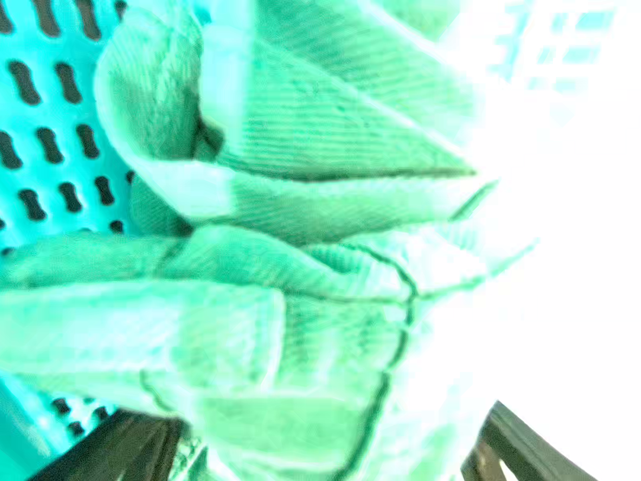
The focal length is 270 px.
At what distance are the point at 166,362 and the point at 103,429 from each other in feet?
0.11

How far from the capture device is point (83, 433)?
12.3cm

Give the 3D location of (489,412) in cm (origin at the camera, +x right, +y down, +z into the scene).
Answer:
(4.5, 4.3, 7.3)

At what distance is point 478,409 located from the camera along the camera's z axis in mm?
70

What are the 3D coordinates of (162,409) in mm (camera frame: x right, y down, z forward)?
(-36, 35, 60)

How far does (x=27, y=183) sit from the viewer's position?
0.256 feet

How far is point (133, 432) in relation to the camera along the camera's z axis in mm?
72

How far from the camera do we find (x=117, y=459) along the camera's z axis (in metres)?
0.07

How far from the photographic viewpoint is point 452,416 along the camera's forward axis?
0.07 meters

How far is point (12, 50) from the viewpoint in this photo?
0.06m

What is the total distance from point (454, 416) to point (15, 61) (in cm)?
13.9

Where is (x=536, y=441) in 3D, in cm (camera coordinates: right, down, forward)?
(5.1, 4.4, 6.5)

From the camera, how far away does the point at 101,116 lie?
6.6 centimetres

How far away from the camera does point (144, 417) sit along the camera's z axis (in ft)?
0.25
